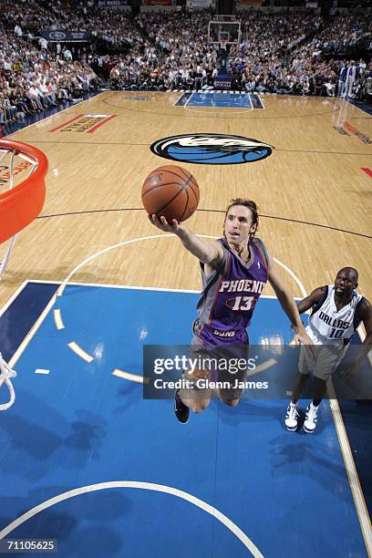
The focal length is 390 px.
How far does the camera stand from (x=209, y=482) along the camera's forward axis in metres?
3.01

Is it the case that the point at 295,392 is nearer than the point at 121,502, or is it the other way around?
the point at 121,502

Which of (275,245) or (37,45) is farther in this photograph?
(37,45)

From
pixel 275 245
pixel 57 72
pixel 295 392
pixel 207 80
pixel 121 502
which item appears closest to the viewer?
pixel 121 502

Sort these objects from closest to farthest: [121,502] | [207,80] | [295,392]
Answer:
[121,502] → [295,392] → [207,80]

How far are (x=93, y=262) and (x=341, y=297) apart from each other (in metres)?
3.95

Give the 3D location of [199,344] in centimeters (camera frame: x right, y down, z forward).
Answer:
(10, 50, 297)

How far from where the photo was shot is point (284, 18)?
101ft

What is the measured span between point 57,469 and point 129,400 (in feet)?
2.80

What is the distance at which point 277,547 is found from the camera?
8.66 ft

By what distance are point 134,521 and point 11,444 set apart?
1.24 meters

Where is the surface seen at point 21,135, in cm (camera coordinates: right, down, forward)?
(-529, -462, 1258)

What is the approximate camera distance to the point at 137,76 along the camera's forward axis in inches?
916

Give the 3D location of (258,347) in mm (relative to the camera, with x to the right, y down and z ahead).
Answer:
(809, 768, 4363)

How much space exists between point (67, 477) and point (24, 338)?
1848mm

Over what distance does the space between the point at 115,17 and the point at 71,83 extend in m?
16.0

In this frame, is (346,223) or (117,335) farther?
(346,223)

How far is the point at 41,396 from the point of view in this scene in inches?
146

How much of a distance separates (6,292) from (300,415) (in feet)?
13.0

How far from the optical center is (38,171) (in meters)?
2.80

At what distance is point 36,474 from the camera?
304cm

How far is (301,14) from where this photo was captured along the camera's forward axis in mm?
31406

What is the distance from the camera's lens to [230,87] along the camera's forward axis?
23.1m
